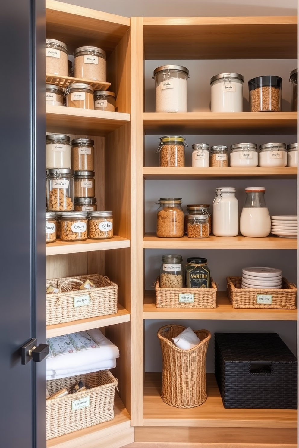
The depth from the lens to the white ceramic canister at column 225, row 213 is 2.40 m.
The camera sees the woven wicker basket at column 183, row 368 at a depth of 2.33 m.
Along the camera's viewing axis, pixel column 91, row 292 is 2.25 m out.
